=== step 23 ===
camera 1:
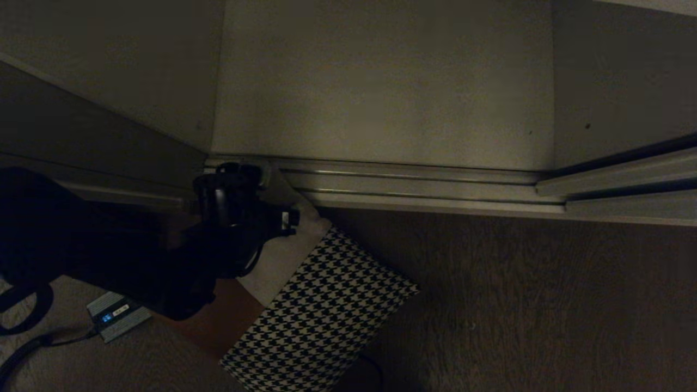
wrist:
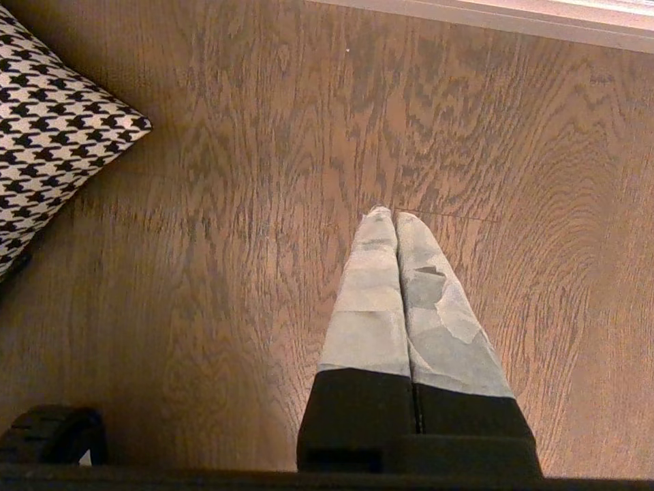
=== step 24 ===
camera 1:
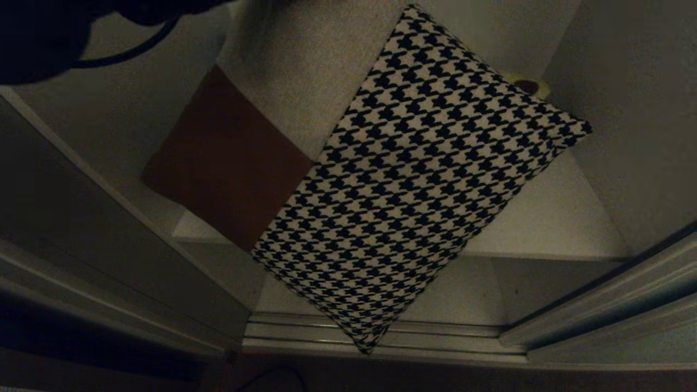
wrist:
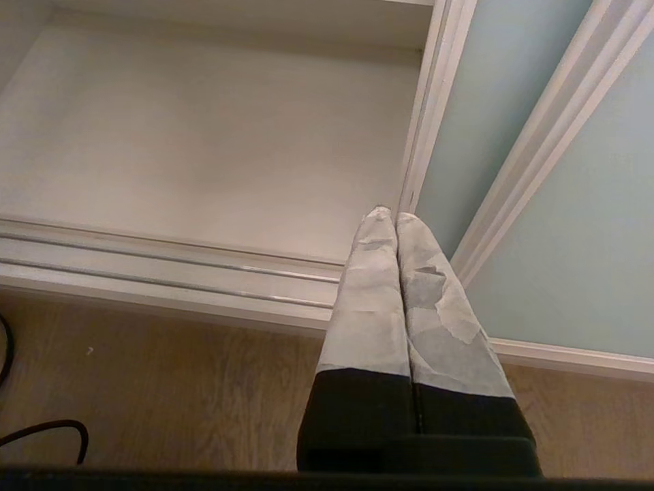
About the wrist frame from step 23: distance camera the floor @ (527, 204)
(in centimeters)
Its depth is about 56.0cm.
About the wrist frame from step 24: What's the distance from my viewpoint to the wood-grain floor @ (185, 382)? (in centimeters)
Depth: 71.5cm.
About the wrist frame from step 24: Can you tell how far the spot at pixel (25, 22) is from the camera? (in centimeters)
That's 89.1cm.
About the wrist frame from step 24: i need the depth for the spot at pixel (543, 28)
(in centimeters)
About 22.8cm.
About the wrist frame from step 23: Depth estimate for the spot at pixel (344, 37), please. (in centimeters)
I'd say 53.6cm.
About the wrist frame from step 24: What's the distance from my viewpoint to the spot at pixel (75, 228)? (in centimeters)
Estimated at 74.7cm.
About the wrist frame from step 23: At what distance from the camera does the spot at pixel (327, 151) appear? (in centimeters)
55.7cm from the camera.
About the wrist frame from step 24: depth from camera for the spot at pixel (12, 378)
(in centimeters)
It's 71.5cm away.
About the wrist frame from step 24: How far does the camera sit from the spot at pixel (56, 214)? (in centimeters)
75.6cm.
